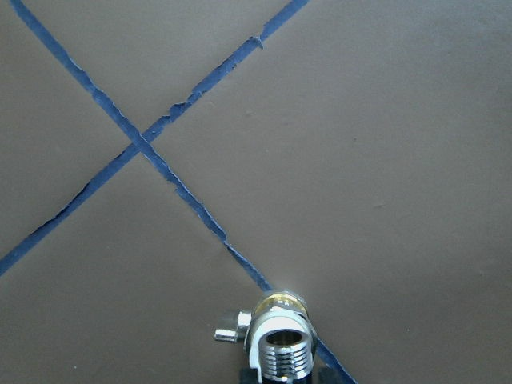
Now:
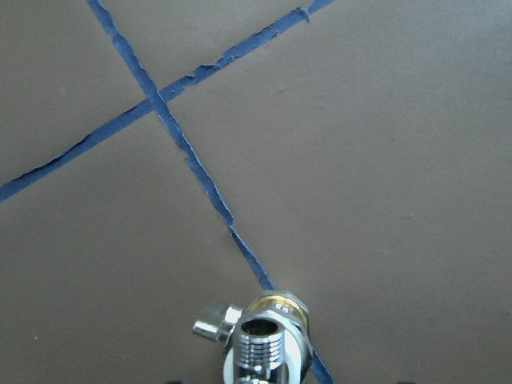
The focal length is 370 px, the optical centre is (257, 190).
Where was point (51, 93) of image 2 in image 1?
[48, 152]
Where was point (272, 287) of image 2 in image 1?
[270, 288]
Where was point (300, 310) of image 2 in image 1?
[298, 302]
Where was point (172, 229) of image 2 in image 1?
[175, 253]
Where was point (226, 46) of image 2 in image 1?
[193, 83]
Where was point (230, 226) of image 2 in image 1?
[224, 241]
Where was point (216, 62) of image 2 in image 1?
[187, 99]
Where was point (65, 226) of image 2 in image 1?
[82, 267]
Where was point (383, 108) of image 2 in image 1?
[341, 113]
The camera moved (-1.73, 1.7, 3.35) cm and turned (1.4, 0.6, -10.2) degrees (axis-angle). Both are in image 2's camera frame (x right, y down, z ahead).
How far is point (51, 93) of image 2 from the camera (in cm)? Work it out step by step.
In image 1: (48, 152)
Lens distortion: small
Without the rotation = (48, 152) rotated by (-1.4, -0.6, 10.2) degrees = (53, 124)
Shift in y = 124 − 93 = 31 px
Pixels from centre = 124 − 190 = -66 px
Depth = (focal length × move down − pixels from centre × move ahead) ÷ shift = (370 × 1.7 − (-66) × 3.35) ÷ 31 = (629 − (-221.1)) ÷ 31 = 850.1 ÷ 31 = 27.4 cm
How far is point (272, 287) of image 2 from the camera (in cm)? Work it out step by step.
In image 1: (270, 288)
Lens distortion: small
Without the rotation = (270, 288) rotated by (-1.4, -0.6, 10.2) degrees = (248, 298)
Shift in x = 248 − 272 = -24 px
Pixels from centre = 248 − 257 = -9 px
Depth = (focal length × move right − pixels from centre × move ahead) ÷ shift = (370 × (-1.73) − (-9) × 3.35) ÷ (-24) = (-640.1 − (-30.15)) ÷ (-24) = -609.95 ÷ (-24) = 25.4 cm
